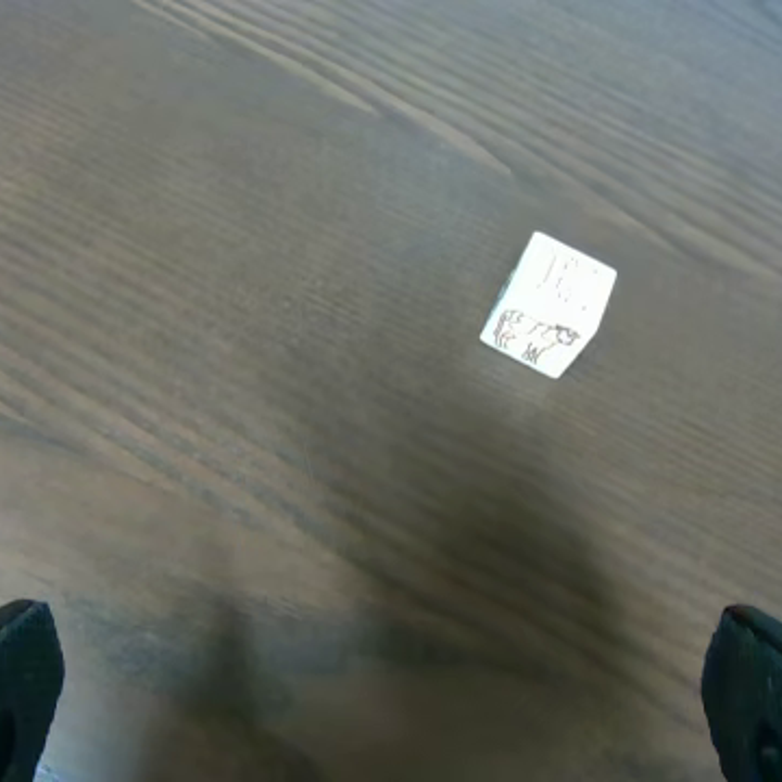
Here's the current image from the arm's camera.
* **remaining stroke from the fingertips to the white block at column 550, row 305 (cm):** 13.6
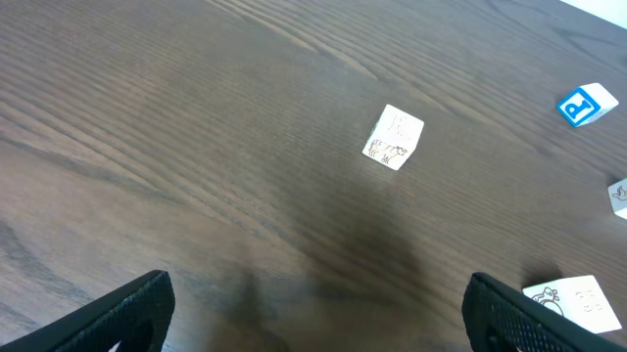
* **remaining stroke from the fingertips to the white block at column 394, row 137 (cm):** 13.6
